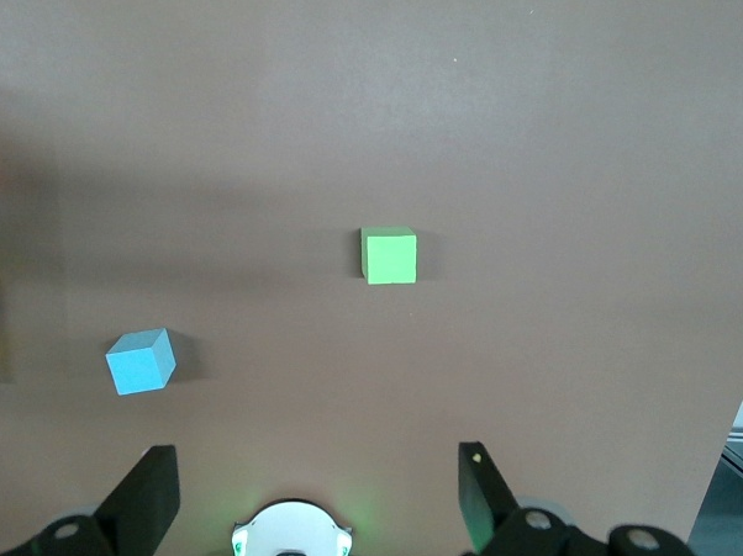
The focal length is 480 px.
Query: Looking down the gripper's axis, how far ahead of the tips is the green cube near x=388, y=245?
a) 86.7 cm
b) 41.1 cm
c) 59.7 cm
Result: b) 41.1 cm
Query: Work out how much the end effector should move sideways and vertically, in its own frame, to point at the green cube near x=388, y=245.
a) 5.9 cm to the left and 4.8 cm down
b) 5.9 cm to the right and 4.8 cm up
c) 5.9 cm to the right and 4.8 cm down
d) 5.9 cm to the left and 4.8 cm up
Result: b) 5.9 cm to the right and 4.8 cm up
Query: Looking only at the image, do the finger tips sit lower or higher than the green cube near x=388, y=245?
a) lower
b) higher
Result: a) lower
